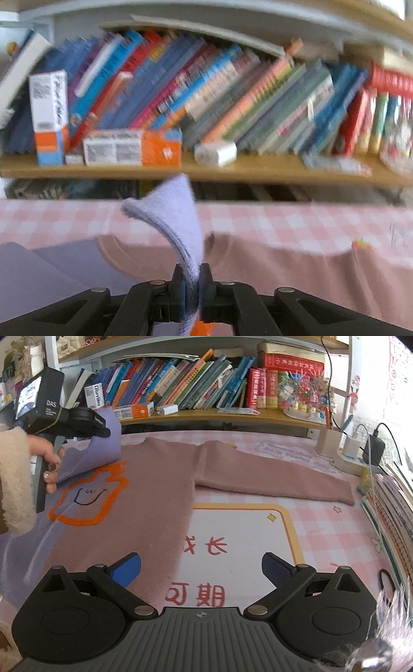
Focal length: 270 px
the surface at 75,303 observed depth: 7.3 centimeters.
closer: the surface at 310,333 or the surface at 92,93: The surface at 310,333.
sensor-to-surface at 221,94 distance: 42.8 centimeters.
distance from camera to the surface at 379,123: 51.0 centimeters.
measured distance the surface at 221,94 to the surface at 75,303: 39.7 centimeters.
